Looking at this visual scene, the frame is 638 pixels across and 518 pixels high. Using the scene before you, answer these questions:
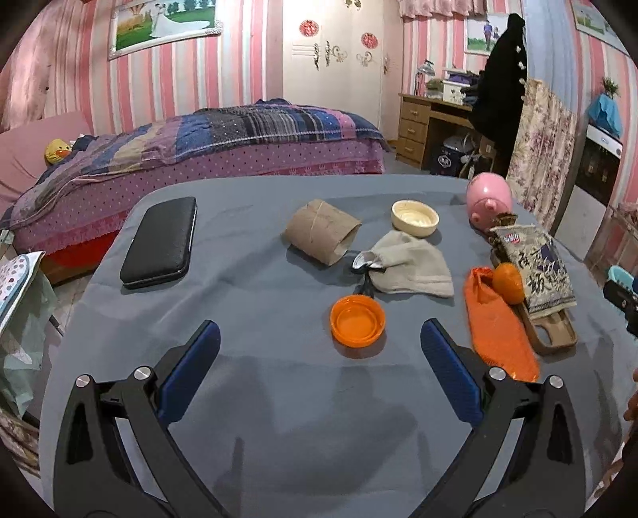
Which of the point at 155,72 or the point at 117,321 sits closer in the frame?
the point at 117,321

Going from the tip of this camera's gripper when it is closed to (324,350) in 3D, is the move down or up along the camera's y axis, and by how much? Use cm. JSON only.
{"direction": "down", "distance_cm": 3.2}

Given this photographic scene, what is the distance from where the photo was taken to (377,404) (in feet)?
0.42

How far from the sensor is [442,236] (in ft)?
0.91

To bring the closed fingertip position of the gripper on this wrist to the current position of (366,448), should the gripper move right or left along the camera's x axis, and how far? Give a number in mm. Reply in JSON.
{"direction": "right", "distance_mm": 27}

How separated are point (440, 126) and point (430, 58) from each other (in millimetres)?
1048

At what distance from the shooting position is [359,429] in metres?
0.12

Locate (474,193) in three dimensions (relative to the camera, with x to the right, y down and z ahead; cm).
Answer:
(21.7, -8.4, 28.8)

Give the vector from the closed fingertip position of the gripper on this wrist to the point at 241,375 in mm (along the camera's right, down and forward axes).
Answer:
(-50, 45, 11)

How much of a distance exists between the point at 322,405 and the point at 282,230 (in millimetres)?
187

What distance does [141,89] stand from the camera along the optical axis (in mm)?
1689

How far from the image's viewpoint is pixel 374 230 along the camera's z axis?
0.927 ft

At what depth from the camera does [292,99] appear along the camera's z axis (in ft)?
6.89

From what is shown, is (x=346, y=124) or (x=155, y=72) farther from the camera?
(x=155, y=72)

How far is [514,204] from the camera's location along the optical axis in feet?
1.25

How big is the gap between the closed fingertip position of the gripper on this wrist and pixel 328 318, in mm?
55

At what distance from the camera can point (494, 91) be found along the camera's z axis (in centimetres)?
105.6

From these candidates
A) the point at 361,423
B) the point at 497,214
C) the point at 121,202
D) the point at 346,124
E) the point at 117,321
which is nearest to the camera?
the point at 361,423

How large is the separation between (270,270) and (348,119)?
1135mm

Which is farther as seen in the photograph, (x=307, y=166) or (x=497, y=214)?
(x=307, y=166)

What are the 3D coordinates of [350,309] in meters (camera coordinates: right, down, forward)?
(0.024, 0.042, 0.182)

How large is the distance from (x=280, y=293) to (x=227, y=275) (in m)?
0.05

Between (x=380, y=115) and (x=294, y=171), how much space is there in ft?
7.16

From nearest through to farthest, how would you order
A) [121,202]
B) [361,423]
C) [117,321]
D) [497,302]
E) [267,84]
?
[361,423] → [117,321] → [497,302] → [121,202] → [267,84]

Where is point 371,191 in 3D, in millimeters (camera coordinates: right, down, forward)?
(79, -92, 354)

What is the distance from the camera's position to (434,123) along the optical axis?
1.89 metres

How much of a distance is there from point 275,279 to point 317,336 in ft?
0.23
